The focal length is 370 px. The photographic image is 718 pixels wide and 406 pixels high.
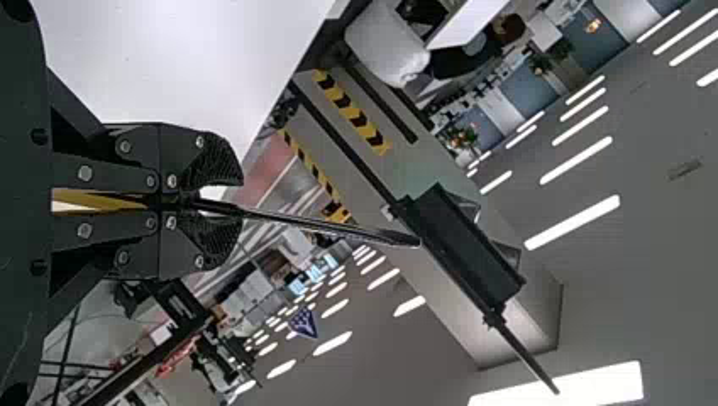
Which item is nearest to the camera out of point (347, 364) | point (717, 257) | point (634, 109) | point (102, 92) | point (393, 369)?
point (102, 92)

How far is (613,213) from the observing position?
11.984 feet

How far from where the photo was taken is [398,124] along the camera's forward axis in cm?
258.3

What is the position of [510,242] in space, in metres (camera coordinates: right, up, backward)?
(1.261, -0.346, -3.052)

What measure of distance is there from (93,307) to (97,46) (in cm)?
429.1

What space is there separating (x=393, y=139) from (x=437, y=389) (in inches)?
89.15

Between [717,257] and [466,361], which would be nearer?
[717,257]

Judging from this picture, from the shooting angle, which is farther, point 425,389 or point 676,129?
point 676,129

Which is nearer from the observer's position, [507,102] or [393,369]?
[393,369]

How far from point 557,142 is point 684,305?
6.332m

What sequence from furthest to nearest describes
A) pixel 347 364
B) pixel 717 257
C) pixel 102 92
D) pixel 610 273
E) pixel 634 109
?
pixel 634 109 > pixel 347 364 > pixel 610 273 > pixel 717 257 > pixel 102 92

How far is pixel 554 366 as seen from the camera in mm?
2495

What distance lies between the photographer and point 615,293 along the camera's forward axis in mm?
2668

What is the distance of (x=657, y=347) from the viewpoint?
2.055 meters

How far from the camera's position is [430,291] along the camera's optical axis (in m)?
2.990

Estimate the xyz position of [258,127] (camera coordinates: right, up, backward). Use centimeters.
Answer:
(-21.3, 15.6, -77.5)

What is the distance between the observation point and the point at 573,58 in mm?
10984

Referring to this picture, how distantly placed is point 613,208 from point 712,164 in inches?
32.52

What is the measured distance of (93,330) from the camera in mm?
4137

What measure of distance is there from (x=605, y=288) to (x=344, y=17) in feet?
9.026

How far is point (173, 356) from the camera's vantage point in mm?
1550

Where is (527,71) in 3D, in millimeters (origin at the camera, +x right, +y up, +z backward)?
(5215, 4023, -11316)

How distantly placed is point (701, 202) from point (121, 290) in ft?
16.753
